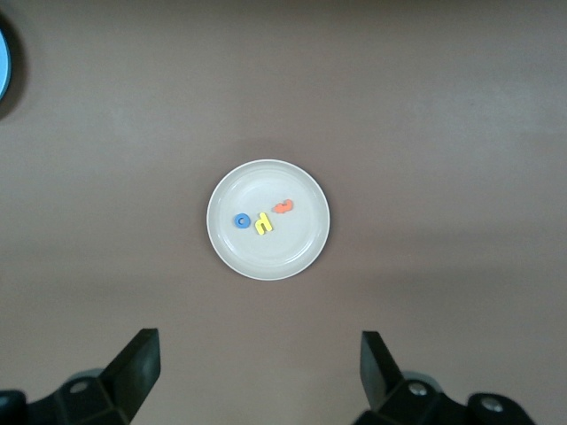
the plate at (268, 217) from gripper fingertips: 415 mm
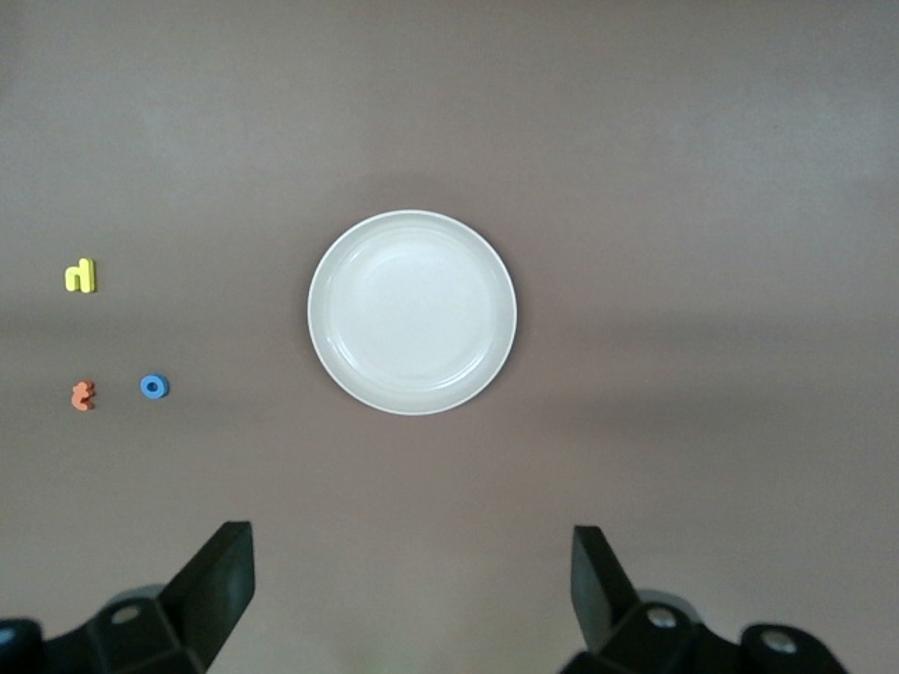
the plate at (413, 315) from gripper fingertips: 386 mm
